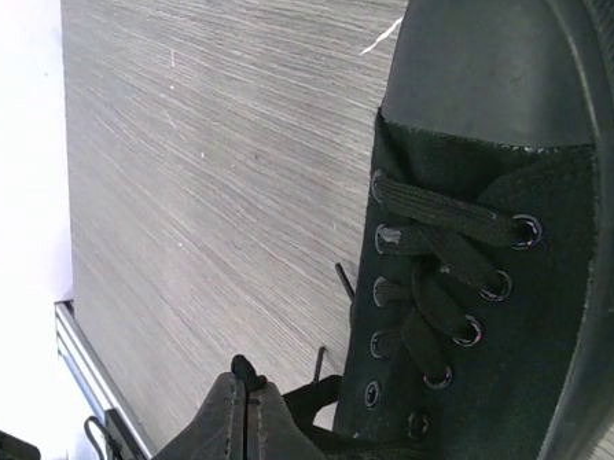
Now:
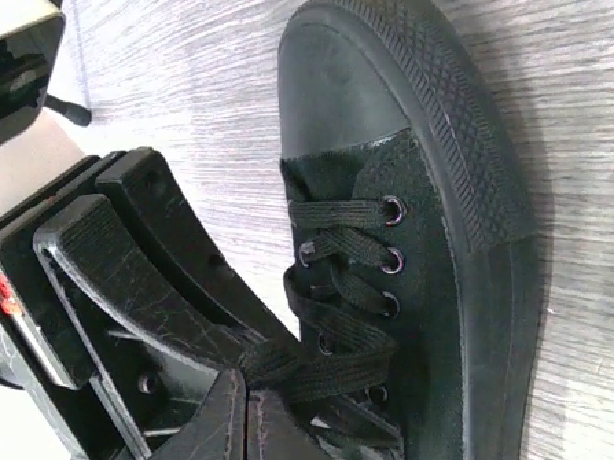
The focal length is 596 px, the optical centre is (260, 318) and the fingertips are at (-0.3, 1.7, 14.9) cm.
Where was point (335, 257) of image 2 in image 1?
[424, 259]
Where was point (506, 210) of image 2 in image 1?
out of view
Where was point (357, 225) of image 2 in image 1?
[471, 235]
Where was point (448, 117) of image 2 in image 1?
out of view
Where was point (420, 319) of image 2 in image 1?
[506, 358]
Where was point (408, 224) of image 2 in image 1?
[539, 255]
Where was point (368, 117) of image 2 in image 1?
[539, 114]
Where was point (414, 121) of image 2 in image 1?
[601, 139]
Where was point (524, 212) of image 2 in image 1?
out of view
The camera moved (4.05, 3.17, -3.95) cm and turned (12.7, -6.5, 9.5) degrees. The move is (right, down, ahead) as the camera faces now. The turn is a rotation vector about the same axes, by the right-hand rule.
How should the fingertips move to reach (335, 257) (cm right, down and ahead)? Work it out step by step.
Match in image 1: (424, 259)
Lens distortion: small
Corrected for the turn = (424, 259) rotated by (-12.7, 6.5, -9.5) degrees = (497, 358)
Parallax in x = 497 − 335 = 162 px
Pixels from centre = 497 − 260 = 237 px
Depth = (focal length × move right − pixels from centre × move ahead) / parallax = (596 × 4.05 − 237 × (-3.95)) / 162 = (2413.8 − (-936.15)) / 162 = 3349.95 / 162 = 20.7 cm
Right of the camera = (x − centre x) × depth / focal length = (335 − 260) × 20.7 / 596 = 2.6 cm
Down from the camera = (y − centre y) × depth / focal length = (257 − 318) × 20.7 / 596 = -2.1 cm
From the fingertips = (right, down, depth) − fingertips = (2.6, -2.1, 20.7) − (-0.3, 1.7, 14.9) = (2.9, -3.8, 5.8) cm
Would the fingertips close on that exact spot? no
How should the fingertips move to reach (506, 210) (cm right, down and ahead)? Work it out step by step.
Match in image 1: out of view, so can't triangulate
Depth by eye ≈ 16.8 cm
Right of the camera = (x − centre x) × depth / focal length = (506 − 260) × 16.8 / 596 = 6.9 cm
Down from the camera = (y − centre y) × depth / focal length = (210 − 318) × 16.8 / 596 = -3.0 cm
From the fingertips = (right, down, depth) − fingertips = (6.9, -3.0, 16.8) − (-0.3, 1.7, 14.9) = (7.2, -4.7, 1.9) cm
Would the fingertips close on that exact spot? no
